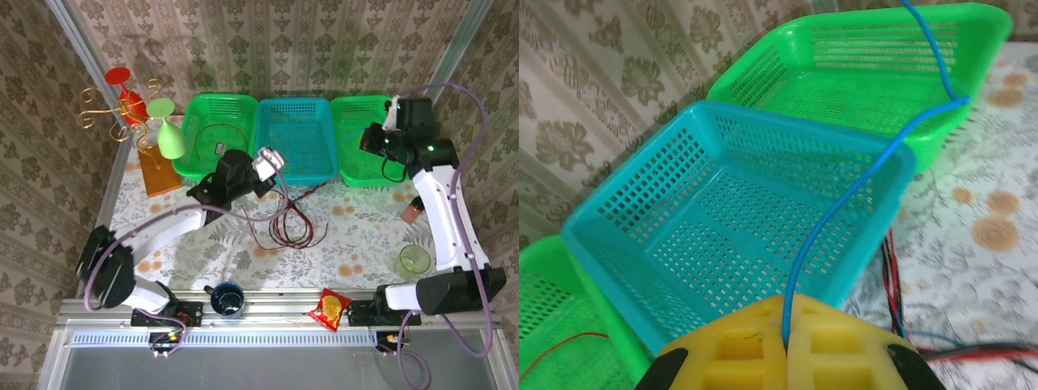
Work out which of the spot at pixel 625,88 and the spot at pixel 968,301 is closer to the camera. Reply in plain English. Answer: It's the spot at pixel 968,301.
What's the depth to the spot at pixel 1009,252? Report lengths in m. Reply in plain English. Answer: Around 0.299 m.
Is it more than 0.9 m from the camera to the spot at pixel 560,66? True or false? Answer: false
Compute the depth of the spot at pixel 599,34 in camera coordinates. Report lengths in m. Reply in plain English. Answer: The spot at pixel 599,34 sits about 0.409 m away.
